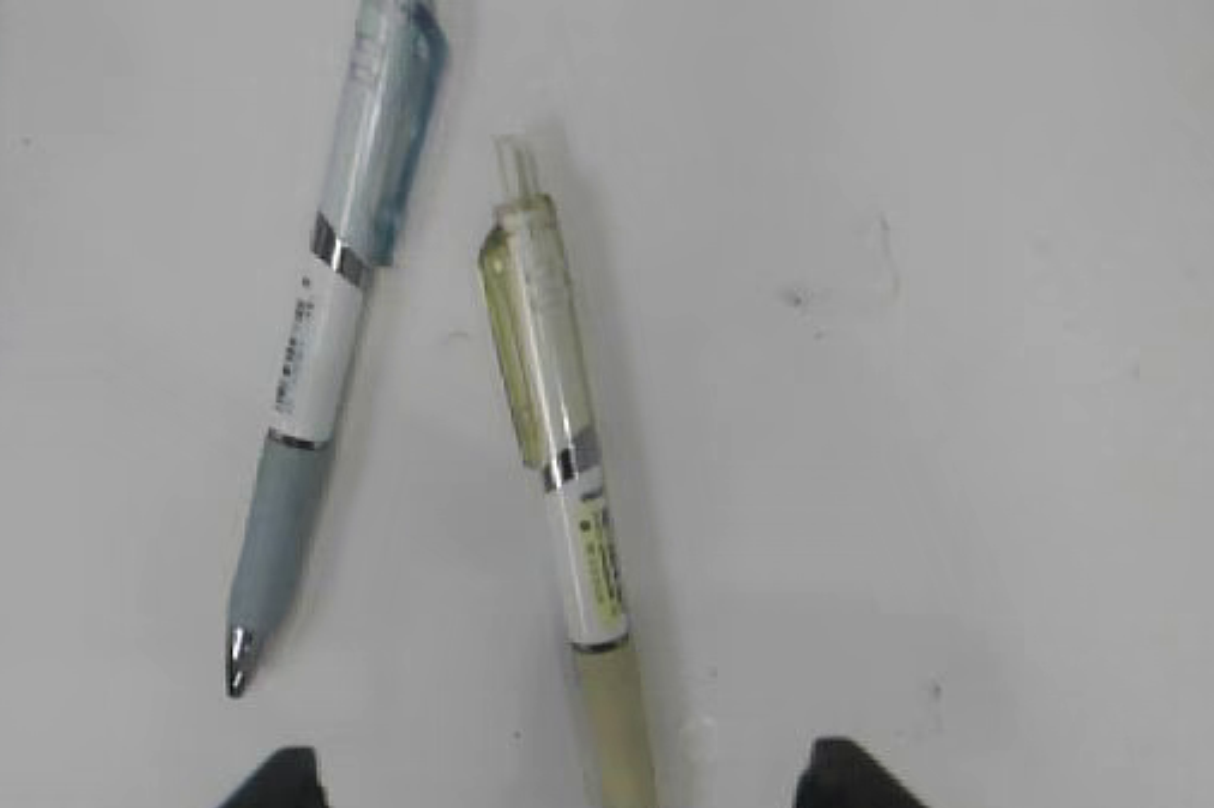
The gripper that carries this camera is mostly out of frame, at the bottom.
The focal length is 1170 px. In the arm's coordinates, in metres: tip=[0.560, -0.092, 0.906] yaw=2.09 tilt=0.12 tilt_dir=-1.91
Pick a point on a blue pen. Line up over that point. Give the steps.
Blue pen: at (327, 336)
Where the gripper would land: (590, 477)
Error right in the picture: about -0.049 m
Error up in the picture: about 0.025 m
Picture right, in the arm's axes = (cos(yaw), sin(yaw)) = (cos(2.09), sin(2.09)) = (-0.496, 0.868)
Picture up, in the arm's axes = (-sin(yaw), cos(yaw)) = (-0.868, -0.496)
Move = error right * picture right + error up * picture up = -0.049 * (-0.496, 0.868) + 0.025 * (-0.868, -0.496) = (0.003, -0.055) m
New position = tip + move = (0.560, -0.092) + (0.003, -0.055) = (0.563, -0.147) m
Distance to move = sqrt(0.003^2 + (-0.055)^2) = 0.055 m
Already lined up (within 0.02 m)? 0.055 >= 0.02, so no
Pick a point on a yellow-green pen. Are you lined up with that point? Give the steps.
Yellow-green pen: at (567, 509)
Where the gripper would land: (590, 477)
Error right in the picture: about -0.004 m
Error up in the picture: about -0.007 m
Picture right, in the arm's axes = (cos(yaw), sin(yaw)) = (cos(2.09), sin(2.09)) = (-0.496, 0.868)
Picture up, in the arm's axes = (-sin(yaw), cos(yaw)) = (-0.868, -0.496)
Move = error right * picture right + error up * picture up = -0.004 * (-0.496, 0.868) + (-0.007) * (-0.868, -0.496) = (0.008, 0.000) m
New position = tip + move = (0.560, -0.092) + (0.008, 0.000) = (0.568, -0.092) m
Distance to move = sqrt(0.008^2 + 0.000^2) = 0.008 m
Lined up (within 0.02 m)? 0.008 < 0.02, so yes
